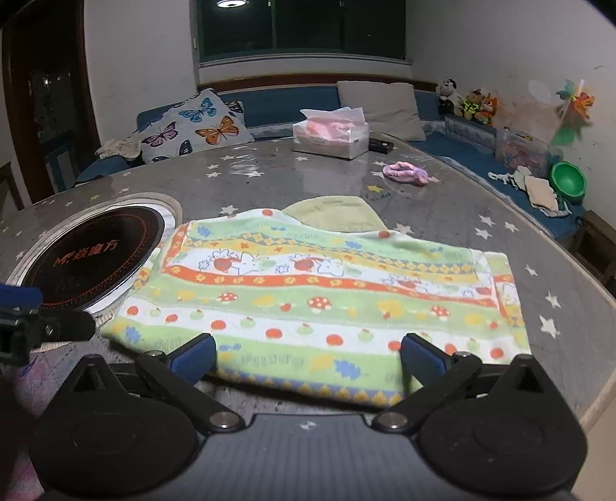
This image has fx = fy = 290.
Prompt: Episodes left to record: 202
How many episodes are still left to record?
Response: 202 episodes

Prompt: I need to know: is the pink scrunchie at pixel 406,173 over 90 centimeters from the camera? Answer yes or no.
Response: No.

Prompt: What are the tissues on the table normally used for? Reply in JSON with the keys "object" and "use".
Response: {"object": "tissues", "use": "wiping hands, faces or small spills"}

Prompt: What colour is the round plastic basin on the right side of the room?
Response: Green

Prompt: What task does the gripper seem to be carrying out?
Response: Handling or folding a patterned cloth

